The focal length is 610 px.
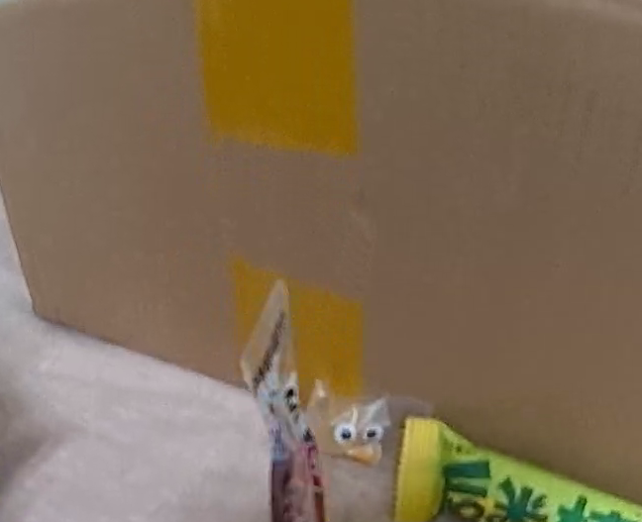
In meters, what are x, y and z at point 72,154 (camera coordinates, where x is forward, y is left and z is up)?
(0.235, 0.100, 0.049)

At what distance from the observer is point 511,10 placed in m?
0.14

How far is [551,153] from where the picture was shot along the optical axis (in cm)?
14.9

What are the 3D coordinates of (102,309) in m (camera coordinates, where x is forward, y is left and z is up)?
(0.274, 0.103, -0.020)

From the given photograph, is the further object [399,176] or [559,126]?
[399,176]

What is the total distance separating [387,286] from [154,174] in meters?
0.10

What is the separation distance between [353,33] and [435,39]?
2.3 centimetres

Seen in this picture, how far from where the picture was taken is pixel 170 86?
0.20 meters

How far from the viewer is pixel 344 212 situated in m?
0.19

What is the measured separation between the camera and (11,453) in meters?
0.22

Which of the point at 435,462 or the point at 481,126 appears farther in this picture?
the point at 435,462

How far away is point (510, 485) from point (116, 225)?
0.592 feet

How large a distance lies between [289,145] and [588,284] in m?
0.10

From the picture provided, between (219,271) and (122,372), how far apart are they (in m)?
0.08

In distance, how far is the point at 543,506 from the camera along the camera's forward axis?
0.17m

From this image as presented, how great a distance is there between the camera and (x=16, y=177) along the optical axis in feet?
0.86

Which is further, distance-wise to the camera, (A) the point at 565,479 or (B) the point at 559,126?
(A) the point at 565,479

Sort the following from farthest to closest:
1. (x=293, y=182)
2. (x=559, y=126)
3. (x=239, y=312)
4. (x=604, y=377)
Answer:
(x=239, y=312) → (x=293, y=182) → (x=604, y=377) → (x=559, y=126)

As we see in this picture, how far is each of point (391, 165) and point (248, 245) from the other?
6.5 centimetres

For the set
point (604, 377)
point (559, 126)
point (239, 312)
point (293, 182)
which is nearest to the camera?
point (559, 126)

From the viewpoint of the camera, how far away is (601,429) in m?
0.18

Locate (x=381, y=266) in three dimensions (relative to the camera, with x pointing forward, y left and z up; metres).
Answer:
(0.191, -0.019, -0.002)

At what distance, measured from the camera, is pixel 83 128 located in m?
0.23
